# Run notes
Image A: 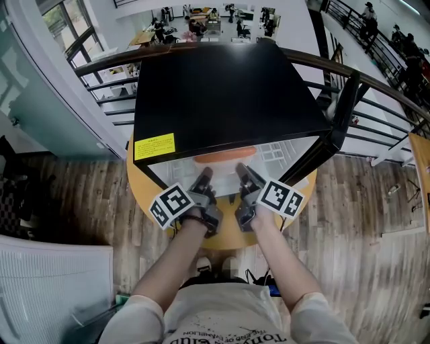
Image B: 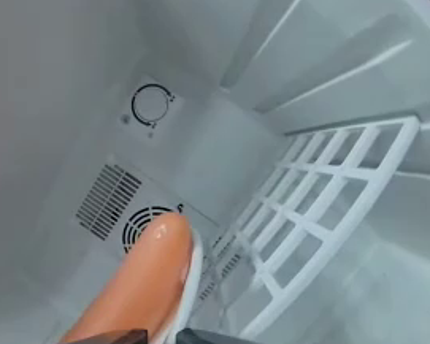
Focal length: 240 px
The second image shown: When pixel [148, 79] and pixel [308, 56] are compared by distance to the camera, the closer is pixel [308, 56].
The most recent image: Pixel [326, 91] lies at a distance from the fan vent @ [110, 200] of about 23.2 cm.
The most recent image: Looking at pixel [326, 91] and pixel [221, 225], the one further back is pixel [221, 225].
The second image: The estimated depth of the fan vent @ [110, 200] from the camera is 25.5 cm.
